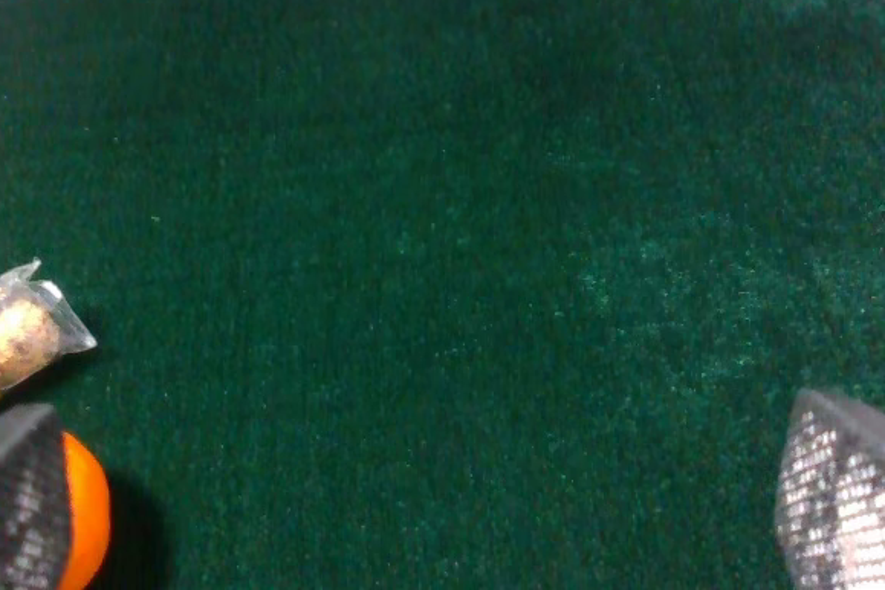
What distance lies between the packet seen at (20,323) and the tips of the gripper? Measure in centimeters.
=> 35.2
